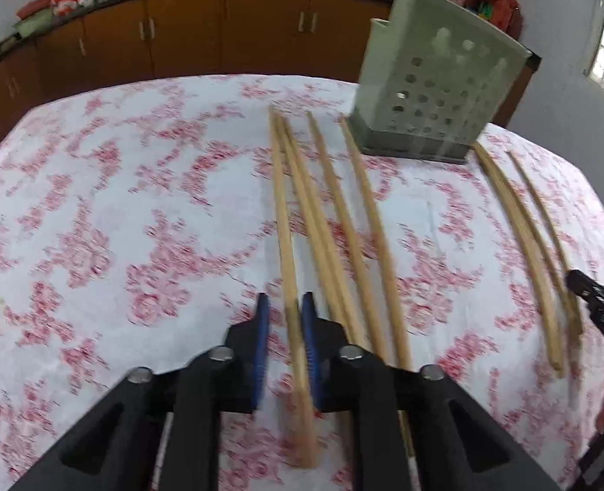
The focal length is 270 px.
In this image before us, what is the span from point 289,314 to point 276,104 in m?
0.198

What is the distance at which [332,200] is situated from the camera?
0.176 metres

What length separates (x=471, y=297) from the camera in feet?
0.489

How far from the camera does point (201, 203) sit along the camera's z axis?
0.522 ft

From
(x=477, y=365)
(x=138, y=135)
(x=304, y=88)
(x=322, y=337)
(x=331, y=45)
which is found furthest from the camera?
(x=331, y=45)

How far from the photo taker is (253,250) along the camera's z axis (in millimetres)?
146

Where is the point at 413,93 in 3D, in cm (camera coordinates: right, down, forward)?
(8.5, -11.1, 16.5)

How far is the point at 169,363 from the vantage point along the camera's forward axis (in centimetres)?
10.6

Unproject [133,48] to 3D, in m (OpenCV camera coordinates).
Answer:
(-0.804, -0.957, 0.850)

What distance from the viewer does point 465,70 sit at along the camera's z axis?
143mm

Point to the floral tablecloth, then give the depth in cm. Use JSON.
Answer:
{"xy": [111, 221], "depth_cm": 14.1}

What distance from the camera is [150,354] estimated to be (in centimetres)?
10.6

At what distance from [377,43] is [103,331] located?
0.254 m

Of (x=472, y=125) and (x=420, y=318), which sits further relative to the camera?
(x=472, y=125)

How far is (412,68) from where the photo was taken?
14.5cm

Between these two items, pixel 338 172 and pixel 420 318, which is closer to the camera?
pixel 420 318

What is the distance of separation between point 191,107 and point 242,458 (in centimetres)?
26.9

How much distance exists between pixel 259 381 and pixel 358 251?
0.098m

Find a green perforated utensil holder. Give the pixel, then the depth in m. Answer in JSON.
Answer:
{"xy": [434, 81], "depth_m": 0.154}
